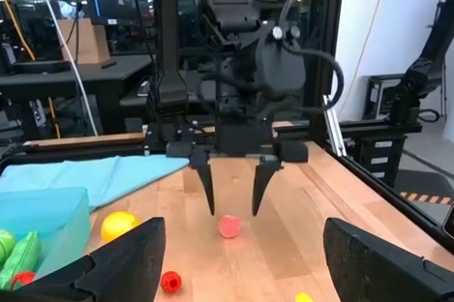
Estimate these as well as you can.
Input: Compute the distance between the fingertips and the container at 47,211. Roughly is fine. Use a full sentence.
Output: The distance separating the container at 47,211 from the fingertips is 43 cm.
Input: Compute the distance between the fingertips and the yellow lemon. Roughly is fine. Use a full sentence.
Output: The distance separating the yellow lemon from the fingertips is 33 cm.
